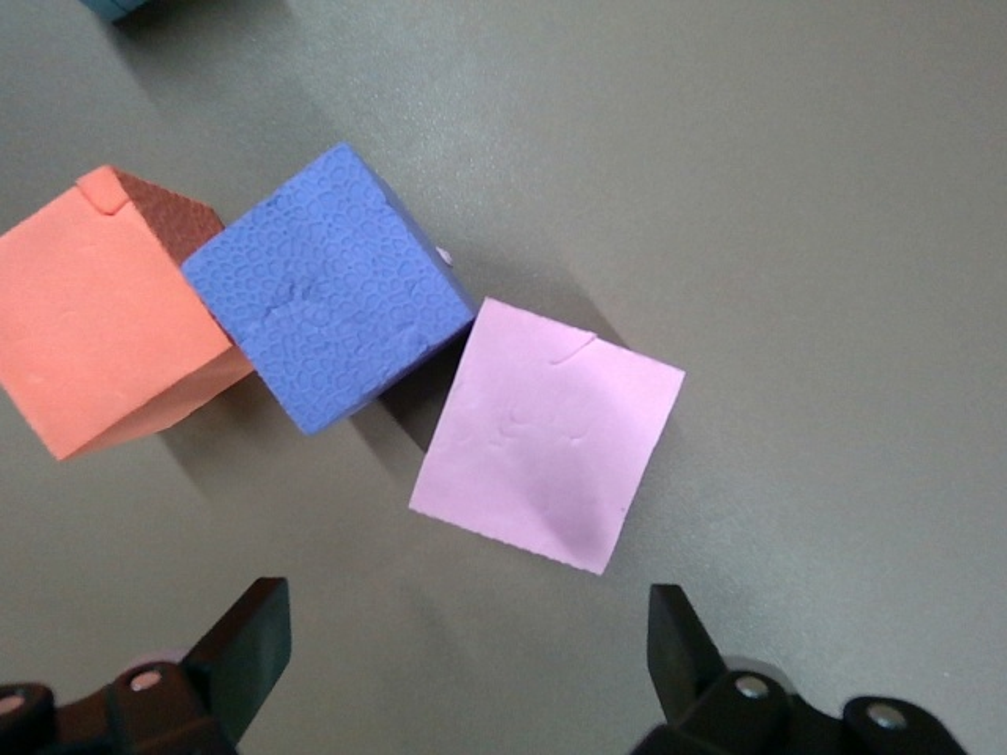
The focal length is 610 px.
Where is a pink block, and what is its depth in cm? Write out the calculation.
Pixel: (549, 436)
Edge pixels: (508, 543), (586, 331)
Size in the image = sqrt((586 - 508)**2 + (543 - 331)**2) = 226 px
True size ~ 6.4 cm
Distance from the camera = focal length * true size / size in the image = 610 * 6.4 / 226 = 17.3 cm
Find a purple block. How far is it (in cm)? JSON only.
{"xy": [329, 283], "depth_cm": 16.6}
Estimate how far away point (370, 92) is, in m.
0.218
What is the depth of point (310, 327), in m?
0.167
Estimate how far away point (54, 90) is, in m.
0.218
